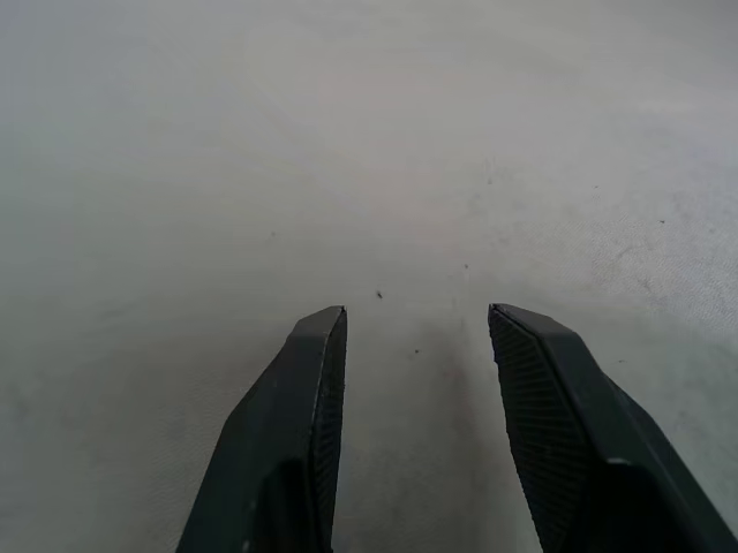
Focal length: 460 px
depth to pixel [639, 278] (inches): 6
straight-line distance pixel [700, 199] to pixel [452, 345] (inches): 5
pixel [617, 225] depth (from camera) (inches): 6
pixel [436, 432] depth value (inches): 4
